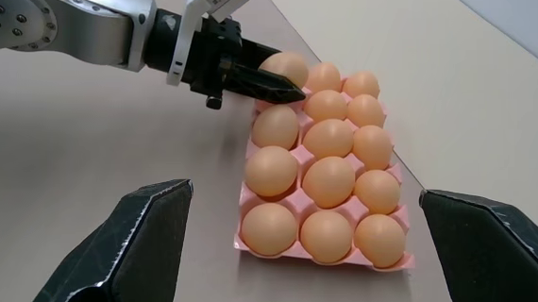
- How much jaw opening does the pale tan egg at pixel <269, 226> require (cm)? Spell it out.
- four centimetres
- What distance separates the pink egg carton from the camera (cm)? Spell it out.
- thirty centimetres
